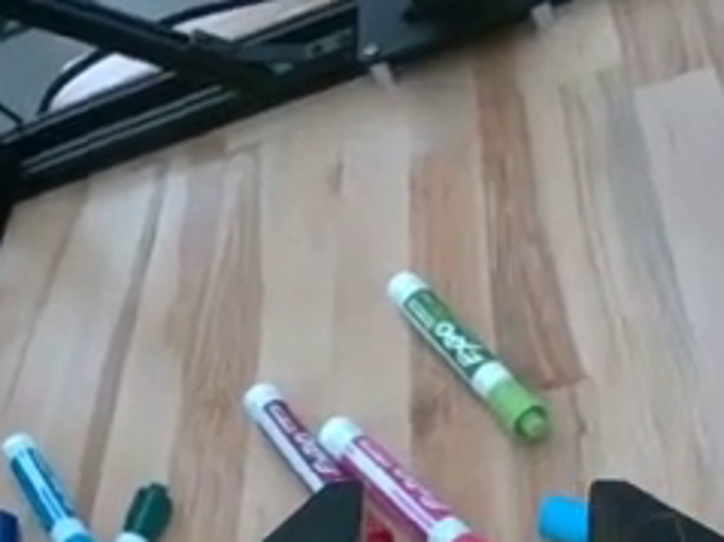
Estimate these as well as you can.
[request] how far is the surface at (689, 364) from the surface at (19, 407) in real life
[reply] Approximately 385 millimetres.
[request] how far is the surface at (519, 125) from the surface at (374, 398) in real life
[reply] Approximately 187 millimetres.
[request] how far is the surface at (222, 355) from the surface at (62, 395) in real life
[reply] Approximately 109 millimetres.
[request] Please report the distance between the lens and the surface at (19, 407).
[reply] It's 584 millimetres away.
